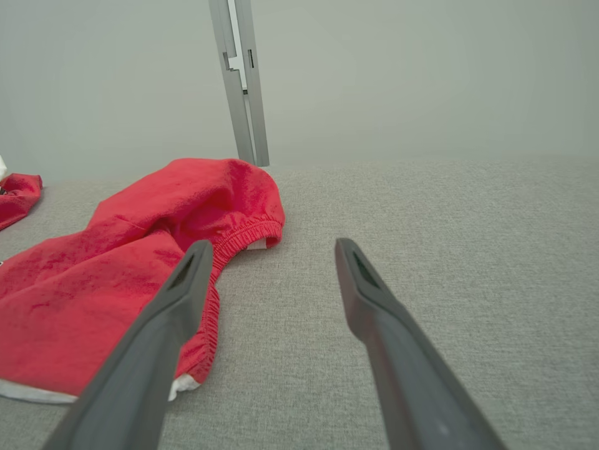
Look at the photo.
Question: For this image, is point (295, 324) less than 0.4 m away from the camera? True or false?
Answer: true

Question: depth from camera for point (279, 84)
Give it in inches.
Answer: The camera is 26.0 in from point (279, 84).

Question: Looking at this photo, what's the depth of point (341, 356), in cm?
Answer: The depth is 19.5 cm.

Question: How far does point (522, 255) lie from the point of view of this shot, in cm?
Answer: Close to 26.1 cm.

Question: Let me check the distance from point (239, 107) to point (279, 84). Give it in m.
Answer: About 0.106 m.

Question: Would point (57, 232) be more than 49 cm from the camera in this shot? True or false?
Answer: false

